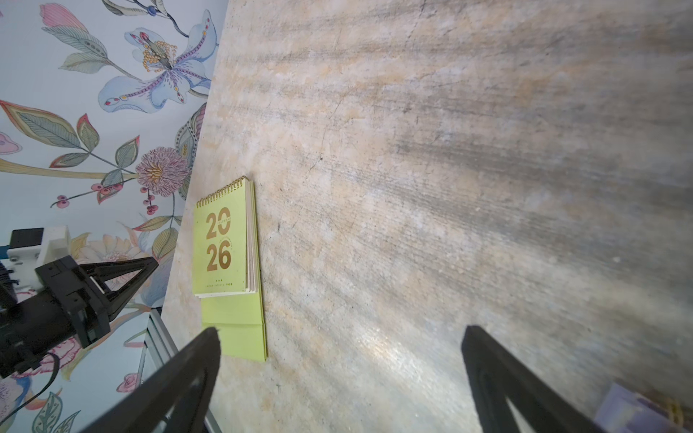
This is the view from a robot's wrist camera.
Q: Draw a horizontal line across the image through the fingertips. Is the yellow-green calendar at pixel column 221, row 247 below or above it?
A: above
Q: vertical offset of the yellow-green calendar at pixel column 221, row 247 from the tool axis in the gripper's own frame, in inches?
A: down: 4.3
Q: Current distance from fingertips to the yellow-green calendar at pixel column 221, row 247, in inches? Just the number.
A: 11.5
